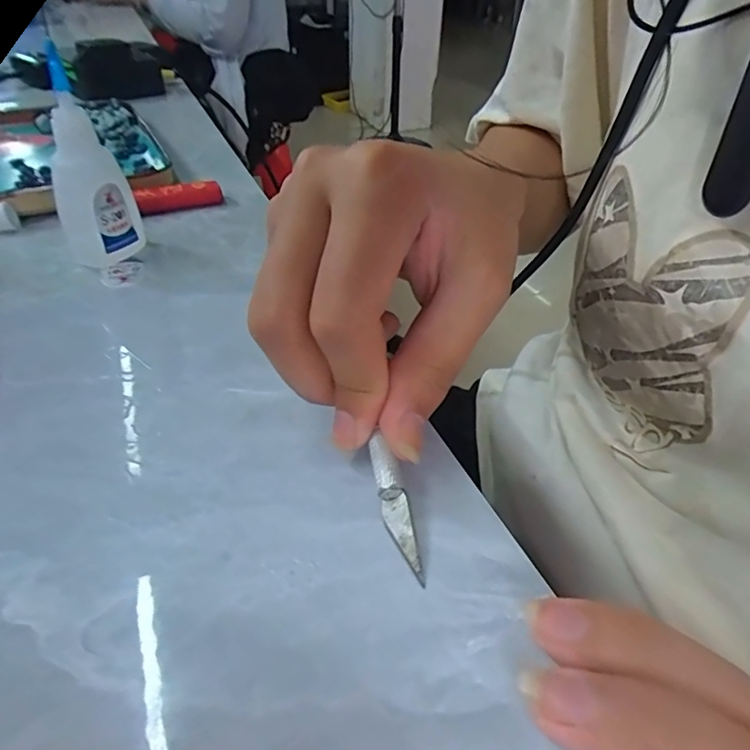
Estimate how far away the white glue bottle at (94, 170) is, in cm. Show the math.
Edge pixels: (45, 41), (124, 261)
Real span ~ 9.9 cm
Span in the image = sqrt((124 - 45)**2 + (261 - 41)**2) = 234 px
Focal length ~ 530 px
Depth = focal length * real span / span in the image = 530 * 9.9 / 234 = 22.4 cm
